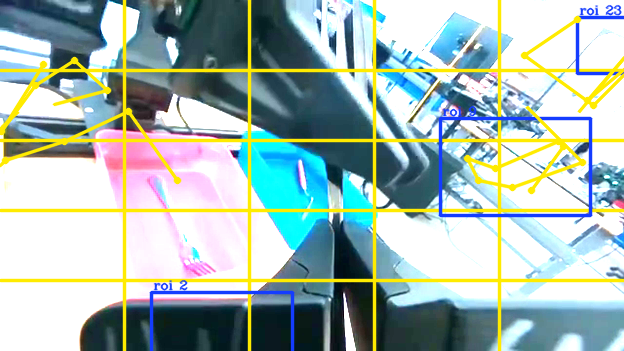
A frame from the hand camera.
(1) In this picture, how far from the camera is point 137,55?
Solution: 412mm
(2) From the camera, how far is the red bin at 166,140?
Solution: 492mm
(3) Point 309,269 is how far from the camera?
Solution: 69mm
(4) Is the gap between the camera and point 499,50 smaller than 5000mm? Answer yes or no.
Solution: Yes
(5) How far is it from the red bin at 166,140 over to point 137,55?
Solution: 131mm
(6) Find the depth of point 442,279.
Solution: 2150mm
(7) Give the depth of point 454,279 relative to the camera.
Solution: 2228mm
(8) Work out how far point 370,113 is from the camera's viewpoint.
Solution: 98mm
